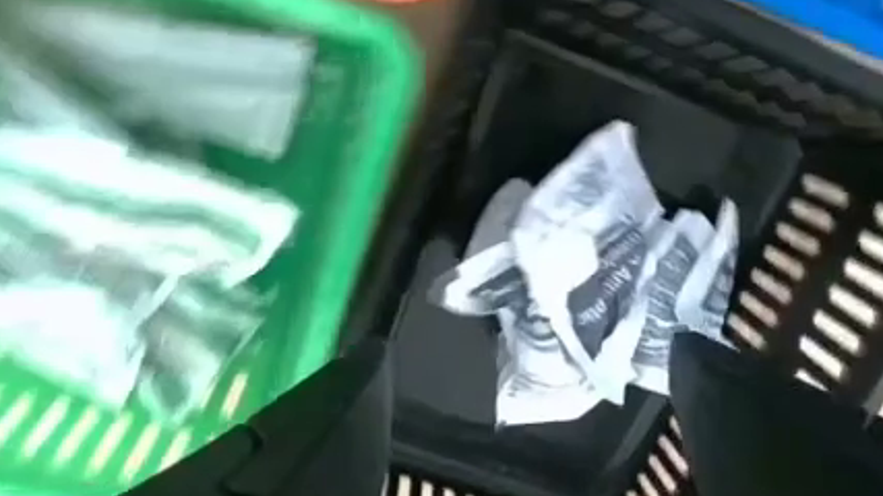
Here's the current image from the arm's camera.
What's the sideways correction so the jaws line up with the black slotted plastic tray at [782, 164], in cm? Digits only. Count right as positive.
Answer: 7.0
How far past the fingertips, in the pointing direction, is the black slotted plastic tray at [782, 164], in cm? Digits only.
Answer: 6.9
